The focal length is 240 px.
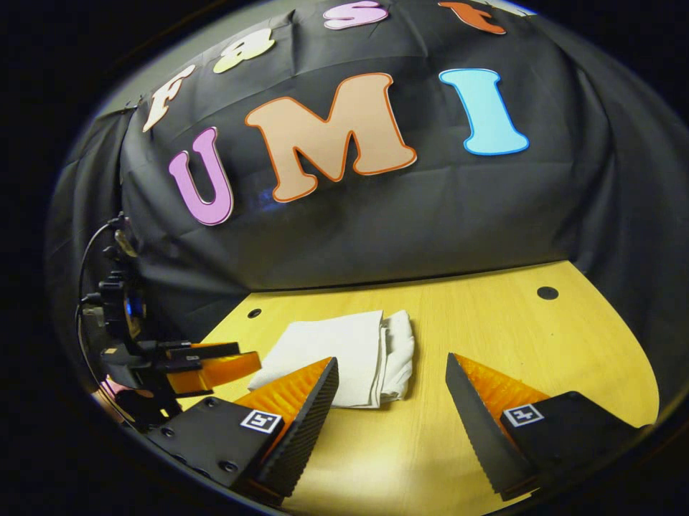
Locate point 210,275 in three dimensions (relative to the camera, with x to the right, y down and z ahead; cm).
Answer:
(-53.8, 7.2, 79.9)

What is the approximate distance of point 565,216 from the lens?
37.8 cm

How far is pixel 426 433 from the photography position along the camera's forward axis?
0.226 metres

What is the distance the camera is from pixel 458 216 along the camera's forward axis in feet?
1.565

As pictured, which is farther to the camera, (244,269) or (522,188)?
(244,269)

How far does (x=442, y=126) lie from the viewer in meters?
0.397

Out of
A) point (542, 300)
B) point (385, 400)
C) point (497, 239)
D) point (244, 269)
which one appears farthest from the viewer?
point (244, 269)

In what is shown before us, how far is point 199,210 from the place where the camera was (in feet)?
2.015

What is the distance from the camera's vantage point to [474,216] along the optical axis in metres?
0.466

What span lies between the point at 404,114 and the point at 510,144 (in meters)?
0.256

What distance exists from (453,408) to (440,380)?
6.8cm

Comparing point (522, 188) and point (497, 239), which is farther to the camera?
point (497, 239)

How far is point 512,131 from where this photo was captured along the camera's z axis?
1.118 feet

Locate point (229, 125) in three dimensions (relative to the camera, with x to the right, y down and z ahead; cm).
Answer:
(-33.1, -39.6, 45.6)

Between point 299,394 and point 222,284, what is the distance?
85.5 centimetres

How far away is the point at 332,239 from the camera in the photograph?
23.52 inches

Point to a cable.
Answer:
(85, 253)

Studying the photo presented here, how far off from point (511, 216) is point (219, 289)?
101.9 cm
